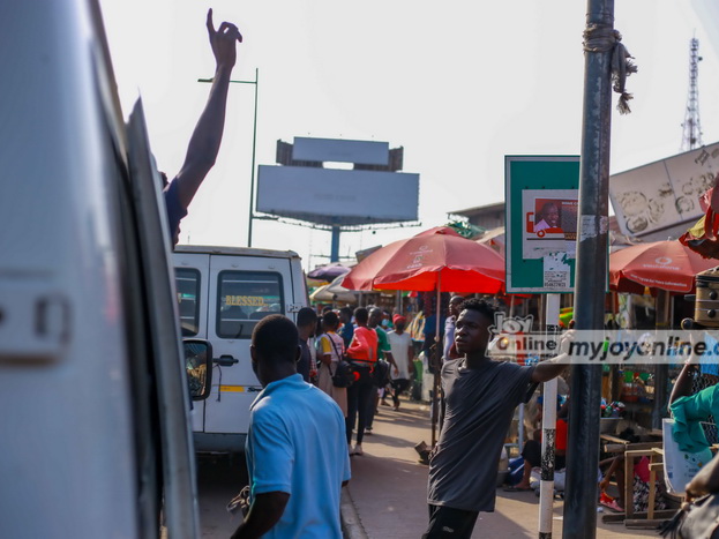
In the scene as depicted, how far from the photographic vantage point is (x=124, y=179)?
1786 millimetres

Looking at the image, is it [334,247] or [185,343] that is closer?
[185,343]

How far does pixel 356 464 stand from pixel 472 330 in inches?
259

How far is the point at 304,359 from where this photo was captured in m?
8.53

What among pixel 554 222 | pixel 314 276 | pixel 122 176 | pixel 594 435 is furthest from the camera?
pixel 314 276

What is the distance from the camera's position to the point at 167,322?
169cm

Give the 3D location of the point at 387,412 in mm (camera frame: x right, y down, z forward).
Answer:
(536, 2770, 16821)

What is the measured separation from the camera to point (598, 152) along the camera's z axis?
4.93 metres

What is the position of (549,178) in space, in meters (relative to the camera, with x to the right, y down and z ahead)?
(1.29, -0.62, 5.85)

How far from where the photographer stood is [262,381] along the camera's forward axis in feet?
10.7

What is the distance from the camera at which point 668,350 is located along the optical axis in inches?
385

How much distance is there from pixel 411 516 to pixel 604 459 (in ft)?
6.85

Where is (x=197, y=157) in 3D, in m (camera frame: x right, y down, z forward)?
(-0.52, -0.36, 2.81)

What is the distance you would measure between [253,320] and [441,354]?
334 centimetres

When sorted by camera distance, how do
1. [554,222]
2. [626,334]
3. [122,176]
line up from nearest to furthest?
1. [122,176]
2. [554,222]
3. [626,334]

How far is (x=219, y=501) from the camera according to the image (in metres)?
8.89

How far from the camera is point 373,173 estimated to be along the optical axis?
72429 millimetres

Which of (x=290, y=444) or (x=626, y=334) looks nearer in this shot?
(x=290, y=444)

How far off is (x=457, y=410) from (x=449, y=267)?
5.51 m

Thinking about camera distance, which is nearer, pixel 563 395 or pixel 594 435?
pixel 594 435

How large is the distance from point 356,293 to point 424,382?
1225cm

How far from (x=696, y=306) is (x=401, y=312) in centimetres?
2160

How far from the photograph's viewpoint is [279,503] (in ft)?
9.28
